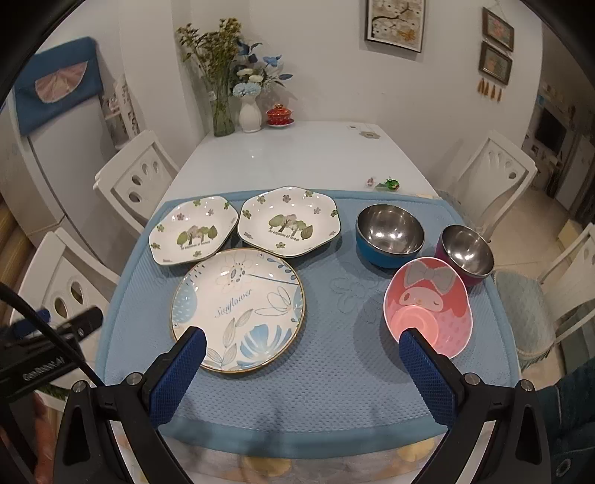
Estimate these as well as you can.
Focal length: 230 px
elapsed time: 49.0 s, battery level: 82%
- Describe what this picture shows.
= A gripper reaches toward a dining table set with patterned plates and several bowls, with white chairs around it and vases of flowers at the far end.
- Given the red lidded cup seen at 279,114 and the maroon steel bowl seen at 467,255, return the one farther from the camera.
= red lidded cup
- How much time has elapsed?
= The elapsed time is 49.0 s.
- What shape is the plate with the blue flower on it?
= The plate with the blue flower is round.
